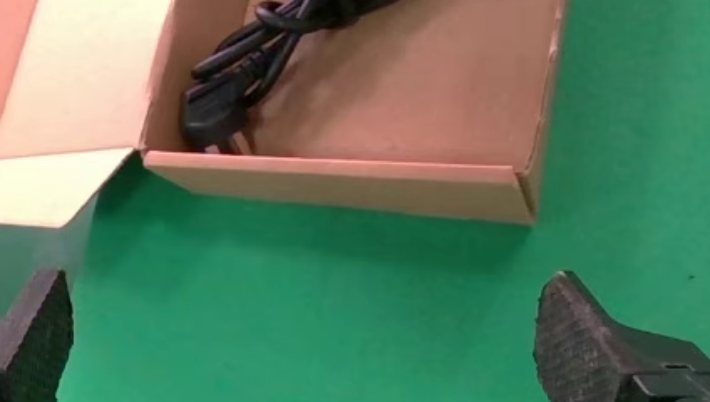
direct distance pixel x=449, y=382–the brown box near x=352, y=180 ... 3.9 inches
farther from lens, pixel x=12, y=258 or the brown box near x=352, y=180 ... pixel x=12, y=258
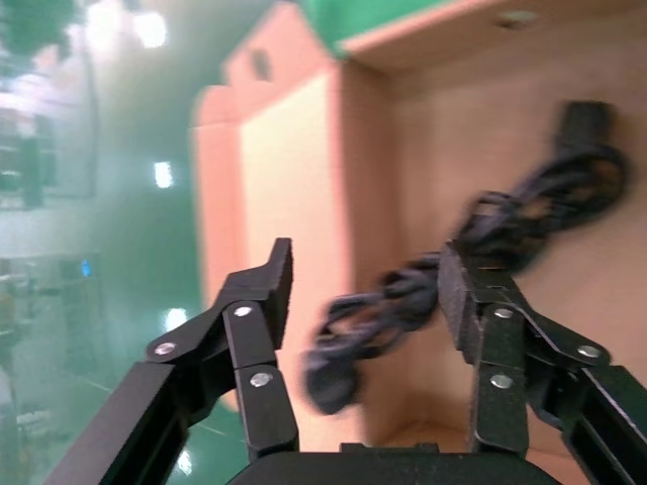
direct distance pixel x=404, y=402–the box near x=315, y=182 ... 6.5 inches
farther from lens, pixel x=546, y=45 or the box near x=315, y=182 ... the box near x=315, y=182
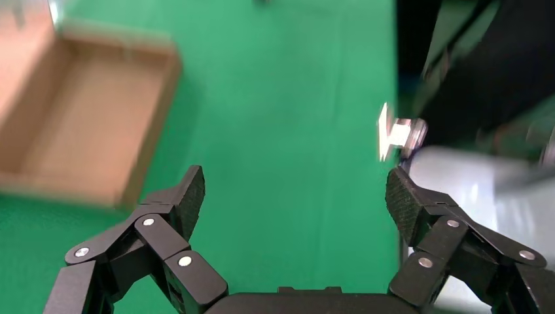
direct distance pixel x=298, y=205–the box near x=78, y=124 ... 13.4 inches
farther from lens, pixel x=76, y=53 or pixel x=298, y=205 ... pixel x=76, y=53
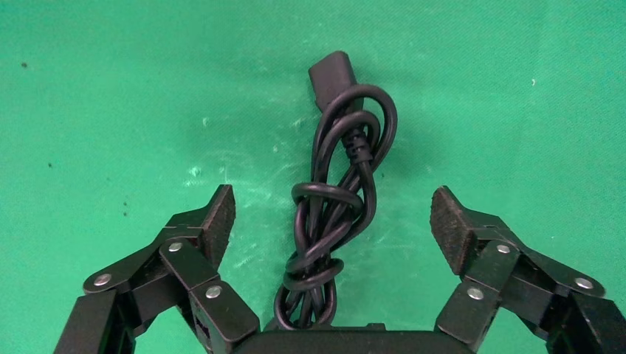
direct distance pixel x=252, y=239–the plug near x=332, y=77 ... 4.3 inches
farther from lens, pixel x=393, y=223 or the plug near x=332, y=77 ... pixel x=393, y=223
